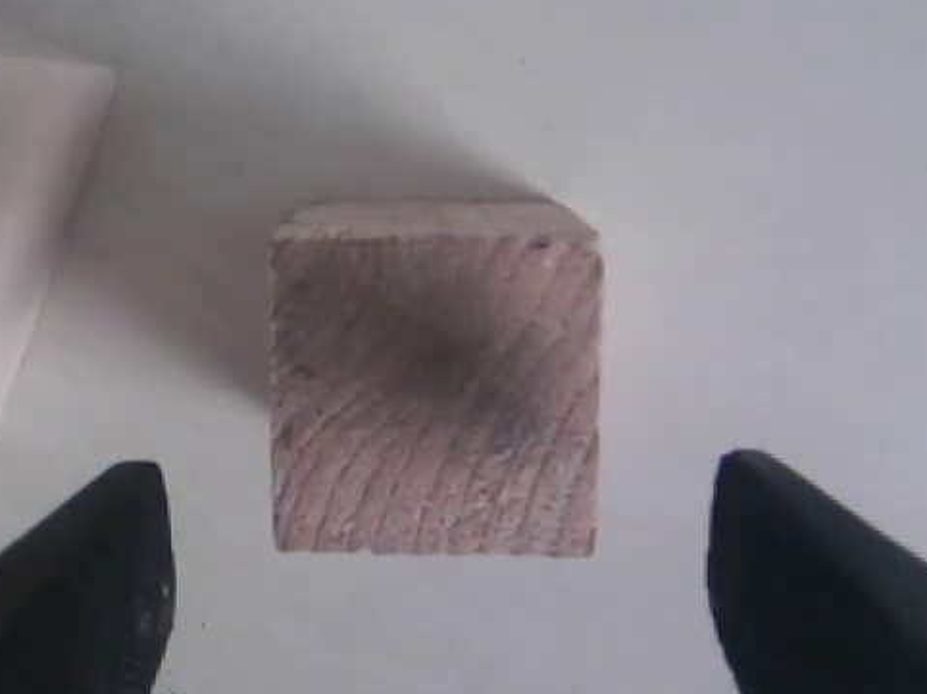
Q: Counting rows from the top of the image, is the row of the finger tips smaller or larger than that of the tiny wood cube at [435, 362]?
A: The row number is larger for the finger tips.
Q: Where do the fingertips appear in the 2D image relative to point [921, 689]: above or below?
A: In the 2D image, the fingertips are above point [921, 689].
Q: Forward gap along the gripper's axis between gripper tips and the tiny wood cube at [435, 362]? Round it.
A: 3 cm more.
